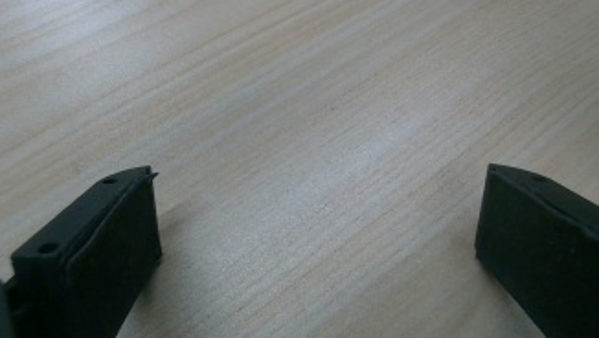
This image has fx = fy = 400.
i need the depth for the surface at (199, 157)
The surface at (199, 157) sits about 11.3 cm away.
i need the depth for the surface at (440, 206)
The surface at (440, 206) sits about 11.0 cm away.
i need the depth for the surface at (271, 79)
The surface at (271, 79) sits about 12.7 cm away.
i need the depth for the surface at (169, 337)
The surface at (169, 337) sits about 9.2 cm away.
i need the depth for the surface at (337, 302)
The surface at (337, 302) sits about 9.7 cm away.
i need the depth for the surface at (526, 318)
The surface at (526, 318) sits about 9.8 cm away.
